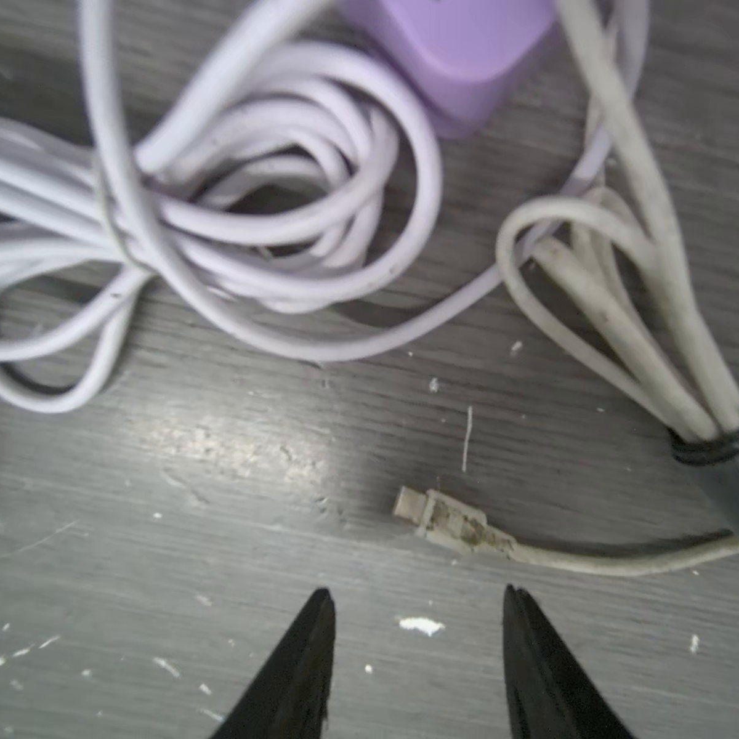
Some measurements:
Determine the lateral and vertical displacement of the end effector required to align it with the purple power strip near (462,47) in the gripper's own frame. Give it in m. right by 0.004, up by 0.100
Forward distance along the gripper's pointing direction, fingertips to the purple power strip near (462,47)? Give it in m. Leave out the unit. 0.007
